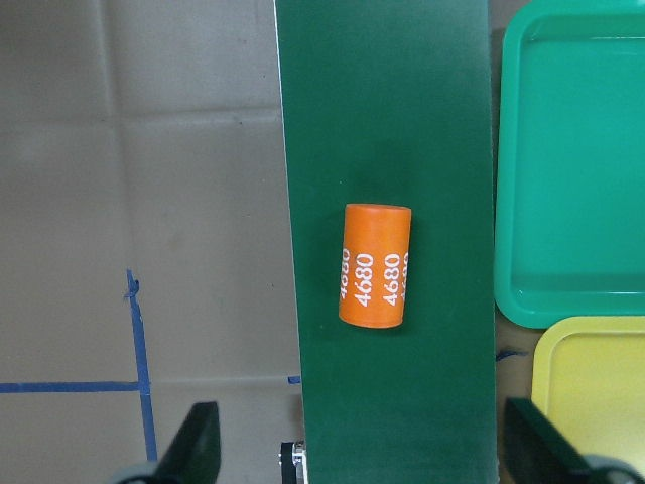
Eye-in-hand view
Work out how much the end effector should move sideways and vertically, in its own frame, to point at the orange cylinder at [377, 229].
right 23 mm / up 52 mm

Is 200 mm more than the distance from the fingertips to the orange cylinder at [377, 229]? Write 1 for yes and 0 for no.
1

